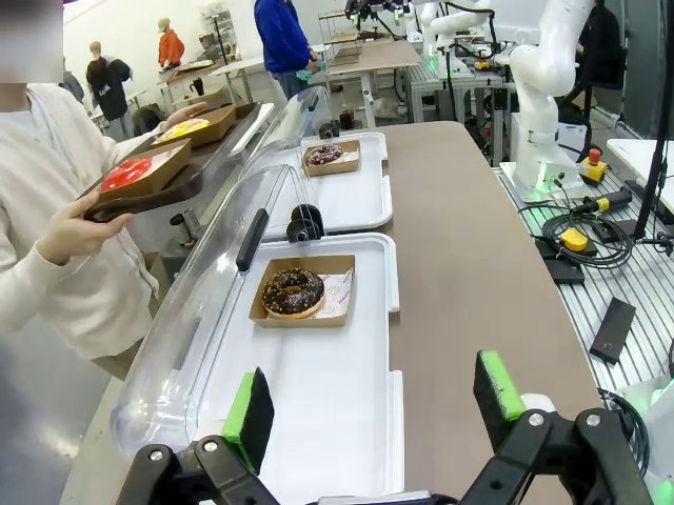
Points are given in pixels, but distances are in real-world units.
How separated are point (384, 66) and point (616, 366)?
196.3 centimetres

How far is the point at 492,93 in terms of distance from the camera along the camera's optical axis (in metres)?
2.20

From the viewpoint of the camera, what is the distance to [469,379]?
427mm

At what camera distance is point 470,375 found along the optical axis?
43.1 centimetres

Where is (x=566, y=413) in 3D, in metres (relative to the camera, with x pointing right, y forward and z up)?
(0.264, 0.358, -0.179)

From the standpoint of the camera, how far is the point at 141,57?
3.79 meters

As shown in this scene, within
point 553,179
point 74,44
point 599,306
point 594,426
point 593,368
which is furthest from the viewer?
point 74,44

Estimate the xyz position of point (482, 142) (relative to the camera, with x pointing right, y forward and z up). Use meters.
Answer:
(1.122, 2.692, 0.886)

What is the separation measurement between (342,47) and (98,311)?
9.353 ft

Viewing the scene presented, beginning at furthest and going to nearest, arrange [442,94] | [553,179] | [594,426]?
[442,94] → [553,179] → [594,426]

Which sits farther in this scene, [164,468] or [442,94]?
[442,94]

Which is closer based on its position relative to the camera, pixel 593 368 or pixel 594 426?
pixel 594 426

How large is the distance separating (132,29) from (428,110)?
3616 mm

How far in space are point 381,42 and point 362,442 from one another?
309.3 cm

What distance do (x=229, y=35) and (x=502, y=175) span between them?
161.63 inches

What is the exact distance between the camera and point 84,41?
346.8 centimetres

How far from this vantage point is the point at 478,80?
2038 millimetres

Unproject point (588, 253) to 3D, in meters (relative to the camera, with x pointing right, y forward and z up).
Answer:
(0.560, 0.722, 0.011)

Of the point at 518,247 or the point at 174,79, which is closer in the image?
the point at 518,247

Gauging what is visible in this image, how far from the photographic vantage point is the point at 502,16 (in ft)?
6.53

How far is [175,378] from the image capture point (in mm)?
282

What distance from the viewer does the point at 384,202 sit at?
709 millimetres

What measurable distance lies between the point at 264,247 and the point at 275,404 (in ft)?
1.01
